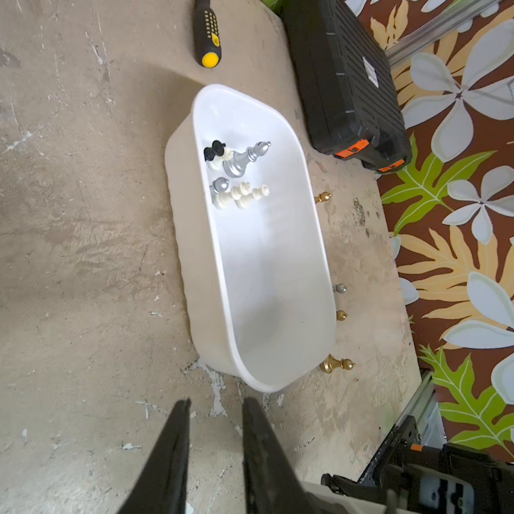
tcp to the silver pawn seen at (x=235, y=165) along the approach axis, how far
Answer in m. 0.265
Teleop check — nudging the hand 0.8 meters forward, would it still be short of the yellow-tipped black screwdriver? Yes or no? no
To center the silver pawn seen at (x=235, y=165) on the gripper's axis, what sideways and vertical motion is required (m)? Positive means right and up. [0.018, 0.024]
how much do i slide the jaws over and up or down so they're lined up on the yellow-tipped black screwdriver
Answer in m. Count right and up as positive. [-0.013, 0.145]
